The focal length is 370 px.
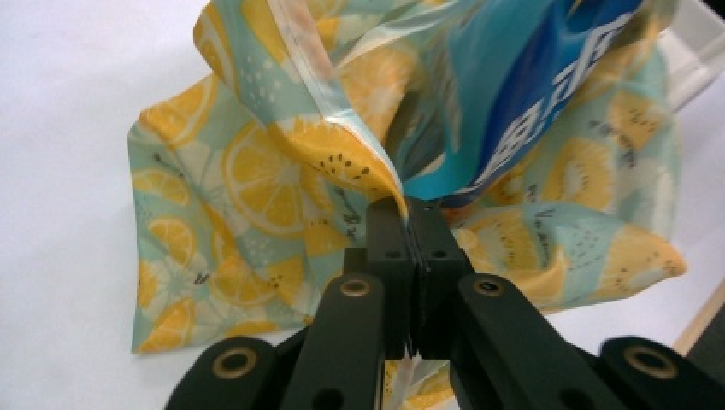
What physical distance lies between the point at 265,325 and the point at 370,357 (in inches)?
7.02

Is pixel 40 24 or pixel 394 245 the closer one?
pixel 394 245

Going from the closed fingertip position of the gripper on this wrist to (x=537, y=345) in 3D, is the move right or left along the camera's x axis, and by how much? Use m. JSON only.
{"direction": "right", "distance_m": 0.017}

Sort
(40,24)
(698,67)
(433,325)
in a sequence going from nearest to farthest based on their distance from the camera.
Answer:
(433,325) < (40,24) < (698,67)

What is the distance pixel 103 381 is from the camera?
196mm

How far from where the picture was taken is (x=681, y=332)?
0.296 metres

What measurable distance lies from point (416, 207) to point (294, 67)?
48 mm

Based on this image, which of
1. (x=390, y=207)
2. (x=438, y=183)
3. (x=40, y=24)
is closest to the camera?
(x=390, y=207)

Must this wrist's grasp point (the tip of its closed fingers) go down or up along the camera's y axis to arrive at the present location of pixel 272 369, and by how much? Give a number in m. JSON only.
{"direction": "down", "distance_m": 0.018}

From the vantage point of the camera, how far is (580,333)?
273mm

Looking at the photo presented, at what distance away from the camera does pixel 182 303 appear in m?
0.209

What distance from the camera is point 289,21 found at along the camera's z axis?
0.290 ft

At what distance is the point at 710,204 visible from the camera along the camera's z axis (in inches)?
14.13

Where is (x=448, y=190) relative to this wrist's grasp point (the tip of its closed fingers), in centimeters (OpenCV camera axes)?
(2.6, -1.4, 3.9)

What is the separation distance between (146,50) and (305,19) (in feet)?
0.827

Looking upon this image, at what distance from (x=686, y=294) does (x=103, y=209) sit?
448mm

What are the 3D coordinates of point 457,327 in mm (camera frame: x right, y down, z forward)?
(19, 24, 74)

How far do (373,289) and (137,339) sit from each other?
0.189 metres

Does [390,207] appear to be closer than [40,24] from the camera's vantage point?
Yes

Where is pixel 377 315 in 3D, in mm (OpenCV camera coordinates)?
(2, 19, 64)

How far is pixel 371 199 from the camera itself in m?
0.109

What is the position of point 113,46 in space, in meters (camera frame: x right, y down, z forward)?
(-0.185, -0.118, 0.273)

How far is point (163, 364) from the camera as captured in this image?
0.205m

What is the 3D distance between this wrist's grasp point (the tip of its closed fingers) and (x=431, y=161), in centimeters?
4.8

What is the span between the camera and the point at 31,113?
24.1 centimetres

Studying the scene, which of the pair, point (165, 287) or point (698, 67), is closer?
point (165, 287)

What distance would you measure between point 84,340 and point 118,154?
0.381ft
